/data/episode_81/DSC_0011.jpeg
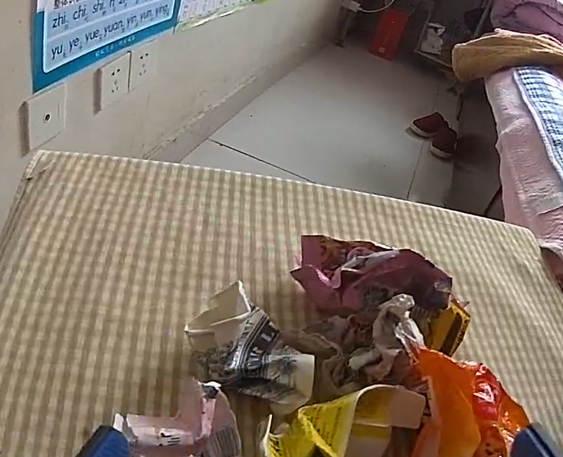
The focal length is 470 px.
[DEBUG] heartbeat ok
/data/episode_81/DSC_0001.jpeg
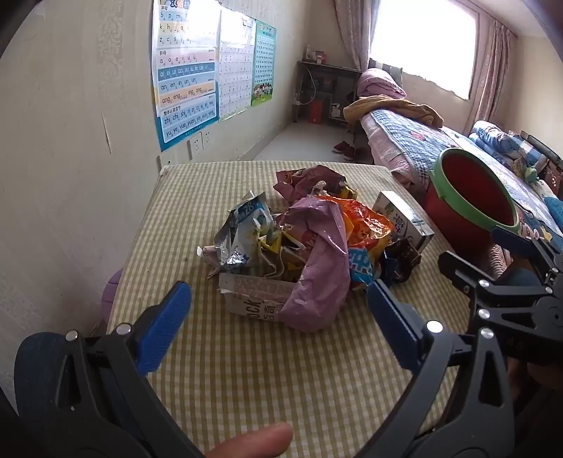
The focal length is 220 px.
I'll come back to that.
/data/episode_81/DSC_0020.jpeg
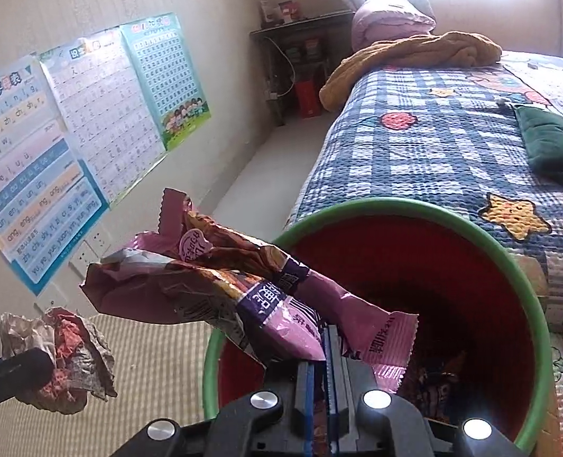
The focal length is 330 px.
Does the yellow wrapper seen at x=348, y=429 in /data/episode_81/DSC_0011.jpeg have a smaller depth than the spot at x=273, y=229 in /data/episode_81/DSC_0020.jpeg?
yes

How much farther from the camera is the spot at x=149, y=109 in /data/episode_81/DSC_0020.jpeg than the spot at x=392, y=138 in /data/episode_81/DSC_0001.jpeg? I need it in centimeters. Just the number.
50.5

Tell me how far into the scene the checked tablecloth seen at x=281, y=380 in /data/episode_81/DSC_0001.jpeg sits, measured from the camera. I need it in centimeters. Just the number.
16.5

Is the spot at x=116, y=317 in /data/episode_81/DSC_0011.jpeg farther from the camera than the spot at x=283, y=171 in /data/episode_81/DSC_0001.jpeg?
no

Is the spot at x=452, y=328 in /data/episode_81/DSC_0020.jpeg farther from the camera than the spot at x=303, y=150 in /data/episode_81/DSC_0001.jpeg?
no

